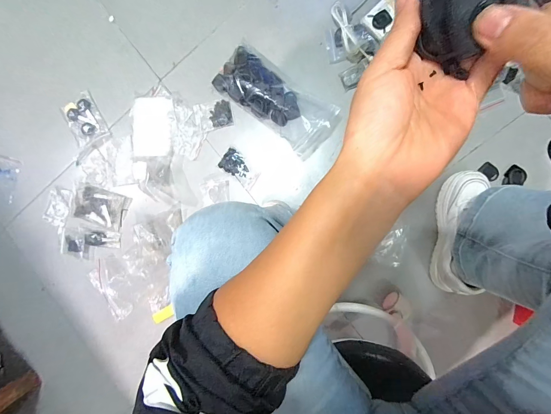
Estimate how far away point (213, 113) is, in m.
0.675
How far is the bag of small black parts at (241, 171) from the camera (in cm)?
67.7
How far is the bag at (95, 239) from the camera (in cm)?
72.6
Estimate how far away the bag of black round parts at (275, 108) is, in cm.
63.6
